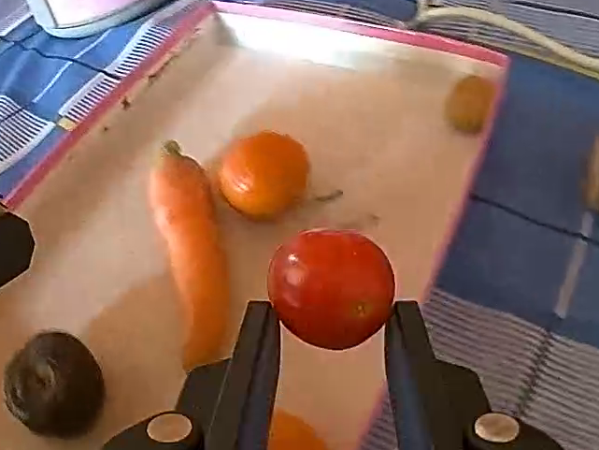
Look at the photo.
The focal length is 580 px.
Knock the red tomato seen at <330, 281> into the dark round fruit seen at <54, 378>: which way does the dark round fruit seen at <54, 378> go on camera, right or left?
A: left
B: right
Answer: A
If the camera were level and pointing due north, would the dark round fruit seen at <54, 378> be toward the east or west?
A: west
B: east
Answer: A
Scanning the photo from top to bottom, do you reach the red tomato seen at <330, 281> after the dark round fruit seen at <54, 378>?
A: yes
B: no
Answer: B
